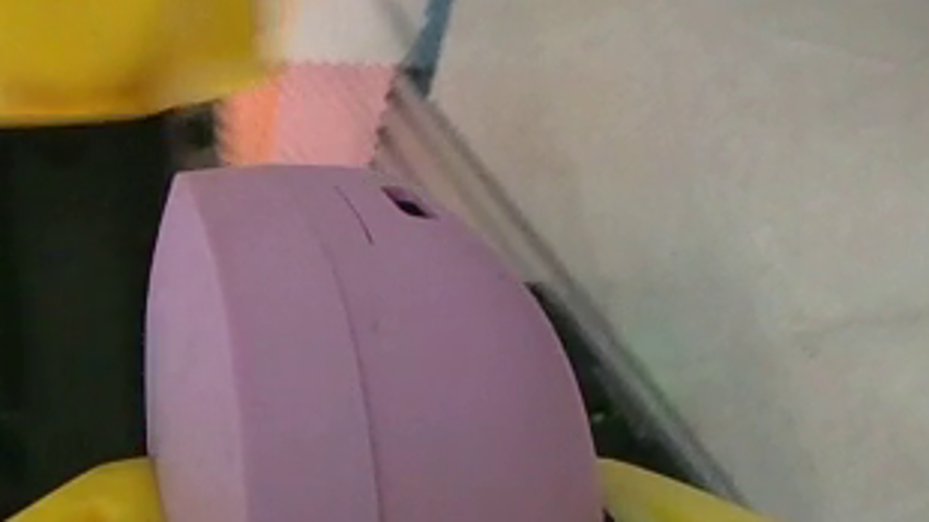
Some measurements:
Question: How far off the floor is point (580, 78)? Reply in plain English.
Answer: Measured up from the floor, point (580, 78) is at 0.0 centimetres.

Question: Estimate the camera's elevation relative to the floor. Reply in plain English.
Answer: The camera is 30.7 centimetres above the floor.

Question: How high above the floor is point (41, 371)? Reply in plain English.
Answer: Measured up from the floor, point (41, 371) is at 28.3 centimetres.

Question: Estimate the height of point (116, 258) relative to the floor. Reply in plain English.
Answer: Point (116, 258) is 27.2 centimetres above the floor.

